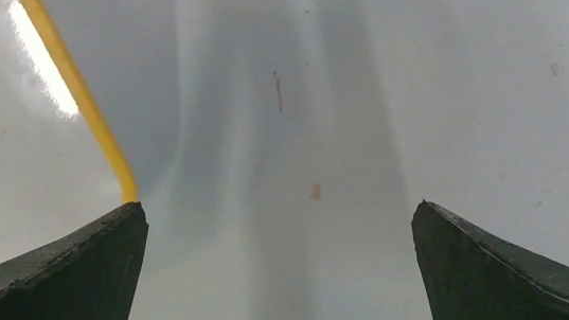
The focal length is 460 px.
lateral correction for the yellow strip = Left.
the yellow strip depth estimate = 0.158 meters.
